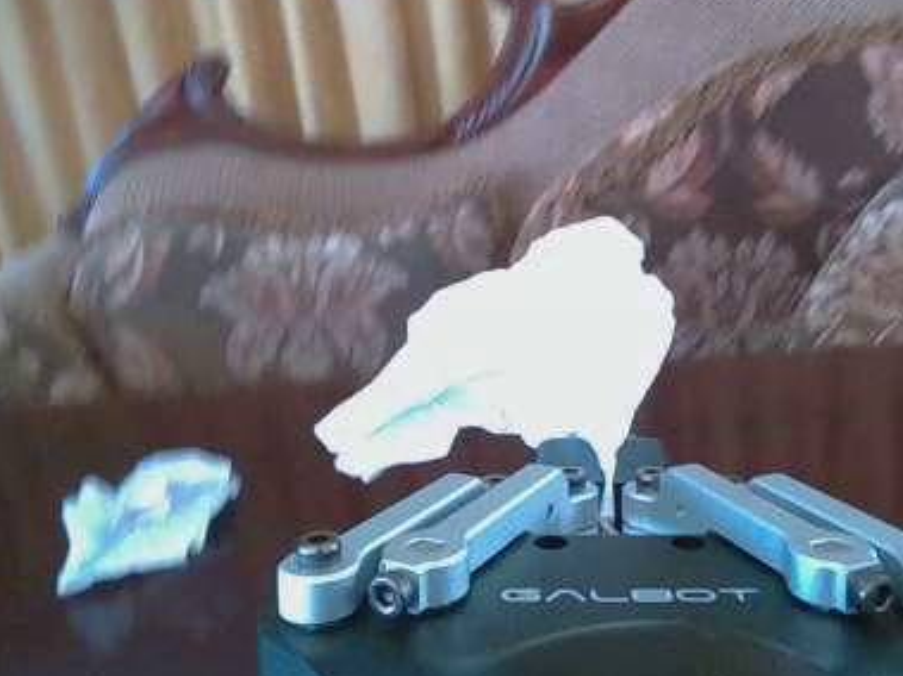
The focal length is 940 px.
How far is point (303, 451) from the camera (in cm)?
44.3
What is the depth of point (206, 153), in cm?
166.9
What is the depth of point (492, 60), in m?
2.159
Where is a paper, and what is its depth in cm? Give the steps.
Location: (141, 524)
Edges: (66, 537), (236, 488)
Size in pixels = sqrt((236 - 66)**2 + (537 - 488)**2) = 177 px
Real size ~ 6.8 cm
Depth = focal length * real size / size in pixels = 940 * 6.8 / 177 = 36.1 cm
